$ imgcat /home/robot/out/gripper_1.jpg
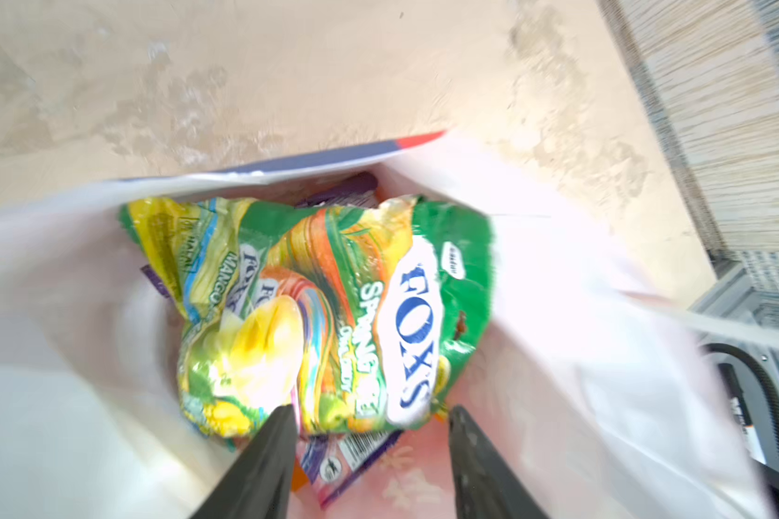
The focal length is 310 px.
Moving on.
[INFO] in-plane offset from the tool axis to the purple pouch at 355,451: 0.6 cm left and 8.6 cm down
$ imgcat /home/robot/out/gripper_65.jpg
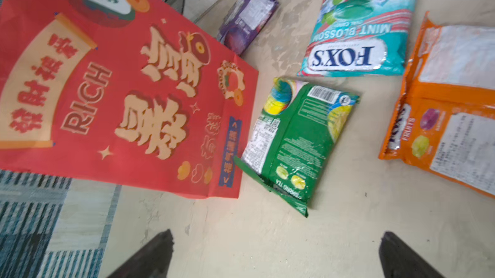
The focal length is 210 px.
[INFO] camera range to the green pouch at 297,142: 25.1 cm
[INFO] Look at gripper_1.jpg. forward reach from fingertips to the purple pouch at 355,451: 4.5 cm
